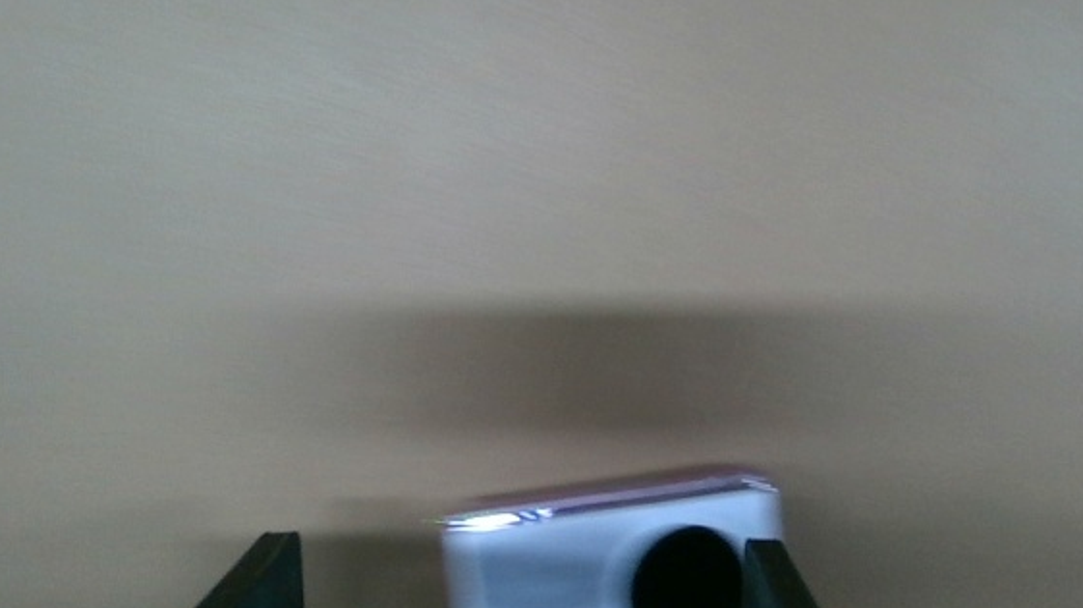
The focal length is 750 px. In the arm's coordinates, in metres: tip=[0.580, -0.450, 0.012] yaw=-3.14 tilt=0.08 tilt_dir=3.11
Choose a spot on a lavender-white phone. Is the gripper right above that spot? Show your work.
Lavender-white phone: pixel (595, 599)
Going straight down, the gripper lands at: (524, 552)
Error right in the image ~ 0.016 m
Error up in the image ~ -0.011 m
Image right, in the arm's axes = (cos(yaw), sin(yaw)) = (cos(-3.14), sin(-3.14)) = (-1.000, -0.002)
Image up, in the arm's axes = (-sin(yaw), cos(yaw)) = (0.002, -1.000)
Move = error right * image right + error up * image up = 0.016 * (-1.000, -0.002) + (-0.011) * (0.002, -1.000) = (-0.016, 0.011) m
Target = tip + move = (0.580, -0.450) + (-0.016, 0.011) = (0.564, -0.439) m
Length of the move = sqrt((-0.016)**2 + 0.011**2) = 0.019 m
Lined up (within 0.02 m)? 0.019 < 0.02, so yes
